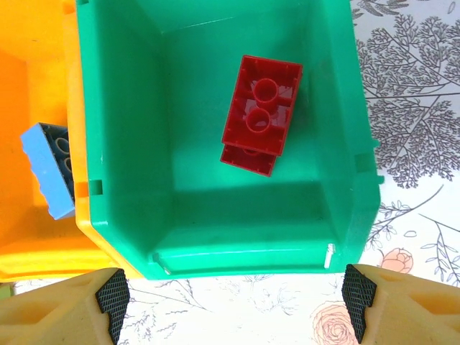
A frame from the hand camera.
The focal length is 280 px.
If one person said the upturned red brick seen at column 259, row 108 is left of the blue brick seen at column 46, row 169 and another said the blue brick seen at column 46, row 169 is left of the upturned red brick seen at column 259, row 108, which claim would be wrong, the first claim or the second claim?
A: the first claim B: the second claim
-> A
Rotating the image by a half turn, which half holds the green bin seen at column 129, row 144, right or left?
A: right B: left
-> A
After a left-right flip of the image, is the upturned red brick seen at column 259, row 108 to the left or right of the blue brick seen at column 46, row 169?
A: right B: left
-> B
